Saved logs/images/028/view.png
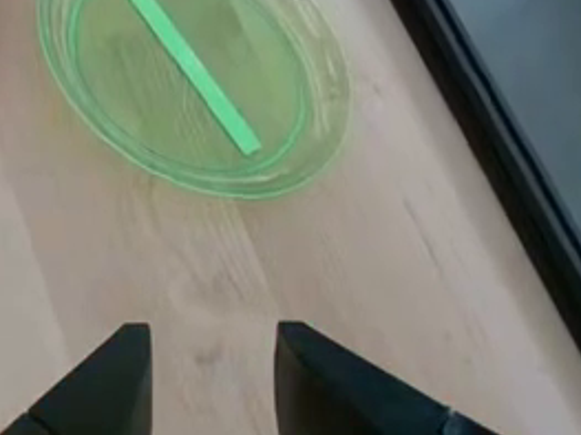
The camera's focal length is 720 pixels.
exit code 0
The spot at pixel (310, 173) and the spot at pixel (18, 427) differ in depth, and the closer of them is the spot at pixel (18, 427).
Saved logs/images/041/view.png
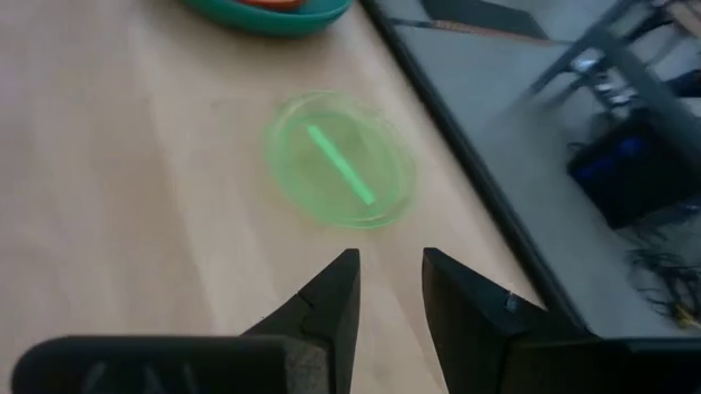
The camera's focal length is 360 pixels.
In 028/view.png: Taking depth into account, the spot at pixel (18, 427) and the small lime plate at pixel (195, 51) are 0.29 m apart.
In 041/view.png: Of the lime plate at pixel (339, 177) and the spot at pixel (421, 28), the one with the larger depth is the spot at pixel (421, 28).
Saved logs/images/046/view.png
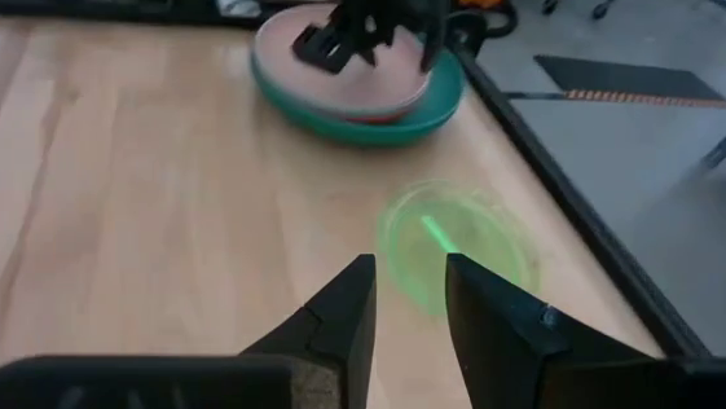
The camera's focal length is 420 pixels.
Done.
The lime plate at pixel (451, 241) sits 0.39 m from the camera.
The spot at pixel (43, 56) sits 0.45 m from the camera.
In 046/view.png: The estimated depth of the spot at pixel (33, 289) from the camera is 0.29 m.
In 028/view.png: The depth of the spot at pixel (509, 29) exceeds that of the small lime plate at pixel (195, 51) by 1.85 m.
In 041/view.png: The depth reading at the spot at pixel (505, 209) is 0.39 m.
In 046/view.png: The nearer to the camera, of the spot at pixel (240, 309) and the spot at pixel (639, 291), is the spot at pixel (240, 309).
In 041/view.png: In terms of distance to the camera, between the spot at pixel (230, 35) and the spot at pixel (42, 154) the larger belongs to the spot at pixel (230, 35).
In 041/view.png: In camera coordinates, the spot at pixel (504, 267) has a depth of 0.37 m.
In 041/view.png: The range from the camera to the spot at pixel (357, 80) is 0.43 m.
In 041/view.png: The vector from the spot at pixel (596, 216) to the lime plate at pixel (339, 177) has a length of 2.24 m.
